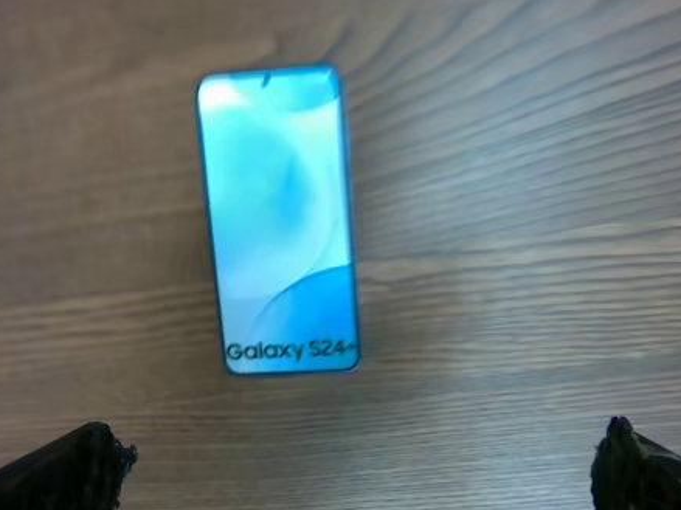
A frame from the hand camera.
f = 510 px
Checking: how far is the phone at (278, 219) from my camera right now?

25.9 centimeters.

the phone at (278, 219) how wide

7.4 centimeters.

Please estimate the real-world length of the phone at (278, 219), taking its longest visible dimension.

15.6 centimeters.

